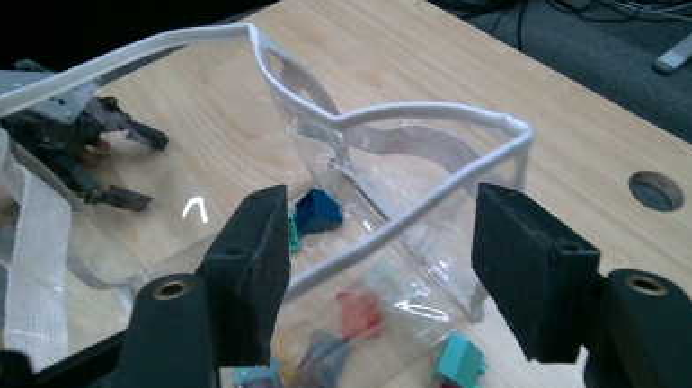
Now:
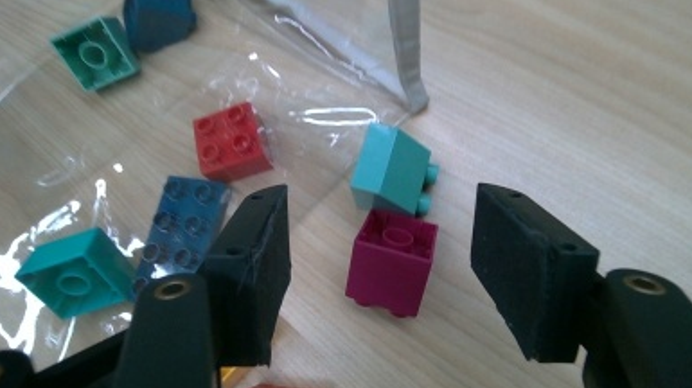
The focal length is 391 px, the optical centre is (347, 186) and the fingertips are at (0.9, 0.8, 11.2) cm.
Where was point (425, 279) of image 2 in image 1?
out of view
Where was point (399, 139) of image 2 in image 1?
[468, 345]
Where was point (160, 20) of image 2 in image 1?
[323, 220]
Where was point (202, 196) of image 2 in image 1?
[336, 349]
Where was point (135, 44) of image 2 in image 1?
[301, 228]
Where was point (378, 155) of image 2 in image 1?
[456, 353]
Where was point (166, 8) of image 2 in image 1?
[328, 214]
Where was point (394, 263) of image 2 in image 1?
out of view
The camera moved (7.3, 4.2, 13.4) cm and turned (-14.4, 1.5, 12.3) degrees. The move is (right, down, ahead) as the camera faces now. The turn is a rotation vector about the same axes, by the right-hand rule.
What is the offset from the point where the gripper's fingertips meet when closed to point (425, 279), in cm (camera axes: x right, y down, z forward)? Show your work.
In image 1: out of view, so can't triangulate
Depth by eye ≈ 14.9 cm
Right of the camera = (x - centre x) * depth / focal length = (425 - 347) * 14.9 / 391 = 3.0 cm
Down from the camera = (y - centre y) * depth / focal length = (279 - 186) * 14.9 / 391 = 3.5 cm
From the fingertips = (right, down, depth) - fingertips = (3.0, 3.5, 14.9) - (0.9, 0.8, 11.2) = (2.1, 2.7, 3.7) cm
Between the fingers? no
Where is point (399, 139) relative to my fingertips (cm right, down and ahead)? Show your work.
In image 1: (468, 345)
Lens distortion: small
Without the rotation = (468, 345) rotated by (14.4, -1.5, -12.3) degrees = (469, 213)
Parallax in y = 213 - 139 = 74 px
Pixels from centre = 213 - 186 = 27 px
Depth = (focal length * move down - pixels from centre * move ahead) / parallax = (391 * 4.2 - 27 * 13.4) / 74 = (1642.2 - 361.8) / 74 = 1280.4 / 74 = 17.3 cm
Right of the camera = (x - centre x) * depth / focal length = (399 - 347) * 17.3 / 391 = 2.3 cm
Down from the camera = (y - centre y) * depth / focal length = (139 - 186) * 17.3 / 391 = -2.1 cm
From the fingertips = (right, down, depth) - fingertips = (2.3, -2.1, 17.3) - (0.9, 0.8, 11.2) = (1.4, -2.9, 6.1) cm
Between the fingers? no
